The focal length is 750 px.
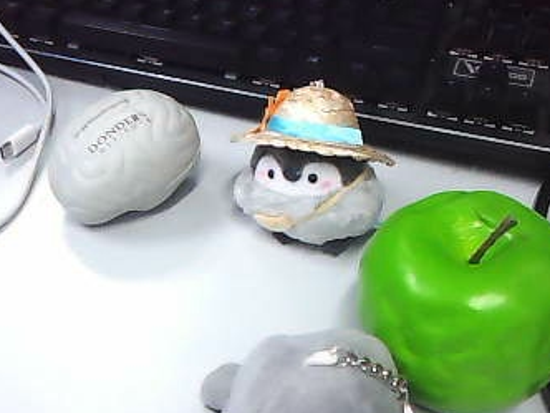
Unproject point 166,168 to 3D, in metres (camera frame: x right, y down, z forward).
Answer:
(-0.050, -0.017, 0.345)

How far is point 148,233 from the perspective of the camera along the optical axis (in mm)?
359

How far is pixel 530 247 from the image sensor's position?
0.834ft

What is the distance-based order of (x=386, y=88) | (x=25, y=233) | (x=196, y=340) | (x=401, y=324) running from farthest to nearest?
(x=386, y=88), (x=25, y=233), (x=196, y=340), (x=401, y=324)

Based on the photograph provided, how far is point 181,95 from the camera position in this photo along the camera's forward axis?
43.2 cm

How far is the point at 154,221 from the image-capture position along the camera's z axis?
0.36 metres

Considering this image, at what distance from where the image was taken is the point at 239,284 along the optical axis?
1.097ft

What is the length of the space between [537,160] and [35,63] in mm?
289

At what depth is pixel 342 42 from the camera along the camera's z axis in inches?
16.28

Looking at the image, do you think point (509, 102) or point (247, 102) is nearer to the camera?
point (509, 102)

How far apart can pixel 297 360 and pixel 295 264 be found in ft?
0.37

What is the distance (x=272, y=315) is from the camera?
0.32 meters

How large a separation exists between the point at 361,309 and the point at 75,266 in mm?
140

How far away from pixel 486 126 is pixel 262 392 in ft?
0.68

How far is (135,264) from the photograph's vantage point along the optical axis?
34.3cm

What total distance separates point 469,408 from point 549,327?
4.2cm

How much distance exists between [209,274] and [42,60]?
0.629 ft

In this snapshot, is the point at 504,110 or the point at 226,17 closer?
the point at 504,110

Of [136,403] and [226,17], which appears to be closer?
[136,403]

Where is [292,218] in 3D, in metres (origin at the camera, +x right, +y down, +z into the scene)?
(0.008, 0.005, 0.331)

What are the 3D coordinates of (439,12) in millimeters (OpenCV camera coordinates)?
(94, -110, 428)

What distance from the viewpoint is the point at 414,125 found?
1.257 ft

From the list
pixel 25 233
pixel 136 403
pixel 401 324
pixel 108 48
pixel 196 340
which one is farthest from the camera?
pixel 108 48
